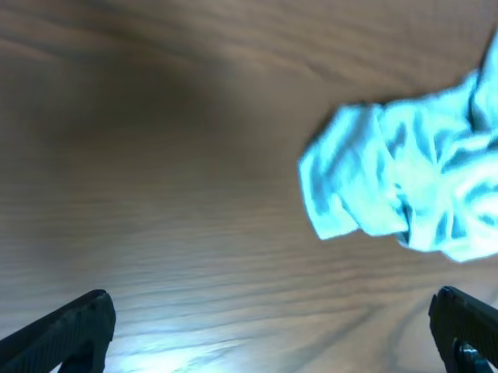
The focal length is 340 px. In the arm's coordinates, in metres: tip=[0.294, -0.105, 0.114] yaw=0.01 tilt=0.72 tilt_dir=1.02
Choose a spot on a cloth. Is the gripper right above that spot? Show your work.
Cloth: pixel (459, 169)
Where the gripper would land: (185, 265)
Offset right in the picture: about 0.224 m
Offset up in the picture: about 0.076 m
Picture right, in the arm's axes = (cos(yaw), sin(yaw)) = (cos(0.01), sin(0.01)) = (1.000, 0.010)
Picture up, in the arm's axes = (-sin(yaw), cos(yaw)) = (-0.010, 1.000)
Move = offset right * picture right + offset up * picture up = 0.224 * (1.000, 0.010) + 0.076 * (-0.010, 1.000) = (0.223, 0.078) m
New position = tip + move = (0.294, -0.105) + (0.223, 0.078) = (0.517, -0.027) m
Length of the move = sqrt(0.223^2 + 0.078^2) = 0.236 m
Lined up (within 0.02 m)? 0.236 >= 0.02, so no
